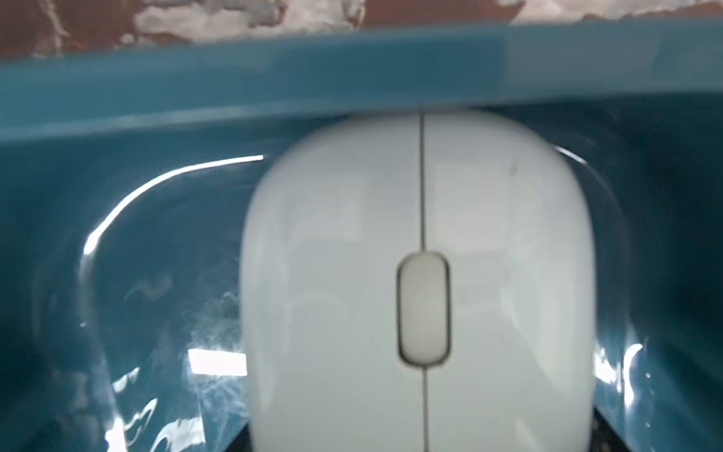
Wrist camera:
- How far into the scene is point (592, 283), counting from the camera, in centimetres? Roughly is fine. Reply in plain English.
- In camera coordinates, point (592, 283) has a depth of 7cm.
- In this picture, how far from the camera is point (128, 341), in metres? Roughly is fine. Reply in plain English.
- Looking through the camera, point (128, 341) is about 0.11m away.
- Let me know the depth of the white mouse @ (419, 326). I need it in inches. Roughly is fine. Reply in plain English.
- Seen from the camera, the white mouse @ (419, 326) lies at a depth of 3in.
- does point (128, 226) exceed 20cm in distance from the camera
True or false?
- False.
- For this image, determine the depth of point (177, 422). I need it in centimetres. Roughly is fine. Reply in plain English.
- The distance from the camera to point (177, 422) is 12cm.
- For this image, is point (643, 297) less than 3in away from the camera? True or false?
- False.
